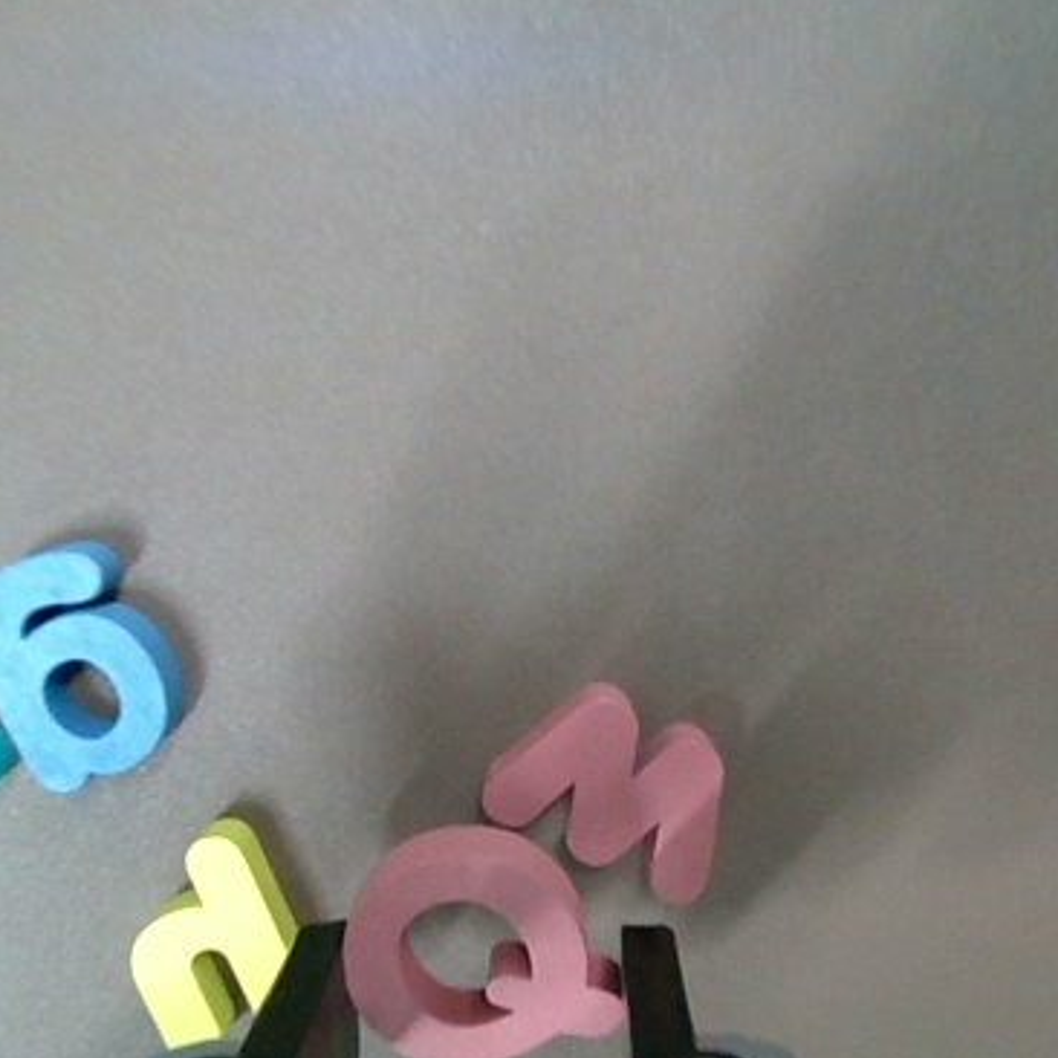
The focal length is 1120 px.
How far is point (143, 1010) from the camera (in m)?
0.174
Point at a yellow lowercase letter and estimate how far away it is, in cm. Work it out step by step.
Position in the image: (215, 938)
Opposite edges: (161, 1035), (266, 859)
Span in the image = √((266 - 161)² + (1035 - 859)²) = 205 px
Physical span ≈ 3.1 cm
Depth = focal length × physical span / span in the image = 1120 × 3.1 / 205 = 16.9 cm
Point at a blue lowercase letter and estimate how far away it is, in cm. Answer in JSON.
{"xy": [76, 663], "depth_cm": 15.8}
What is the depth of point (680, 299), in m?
0.154
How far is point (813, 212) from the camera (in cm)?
15.3
